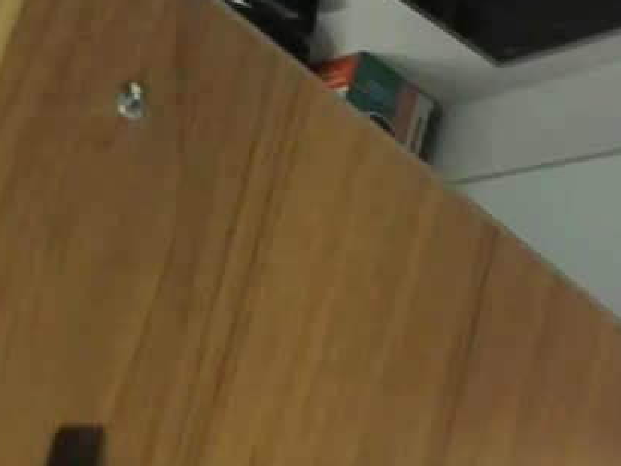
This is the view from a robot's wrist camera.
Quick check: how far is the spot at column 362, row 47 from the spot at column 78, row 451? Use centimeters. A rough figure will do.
roughly 126 cm
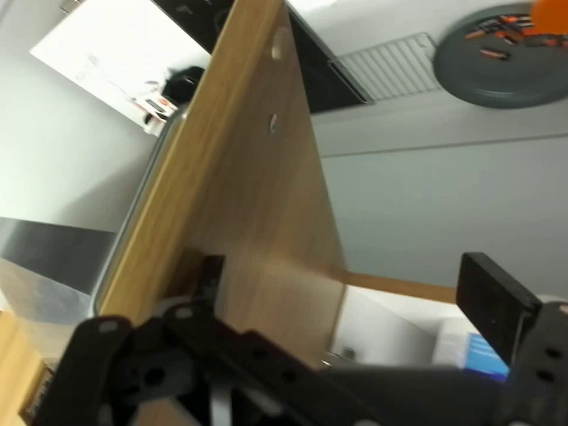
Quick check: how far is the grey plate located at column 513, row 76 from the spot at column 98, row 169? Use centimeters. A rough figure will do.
roughly 140 cm
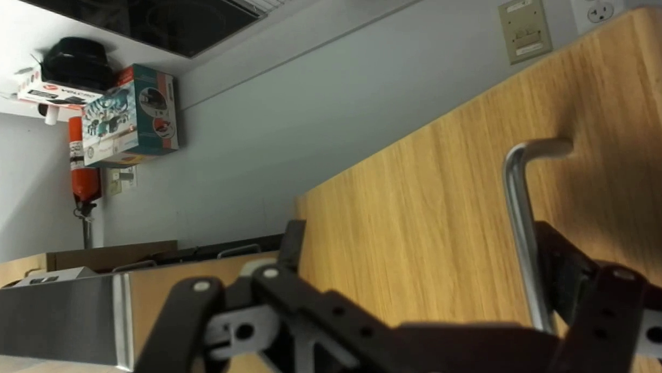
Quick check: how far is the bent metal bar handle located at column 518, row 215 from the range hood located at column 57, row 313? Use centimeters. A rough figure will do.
roughly 44 cm
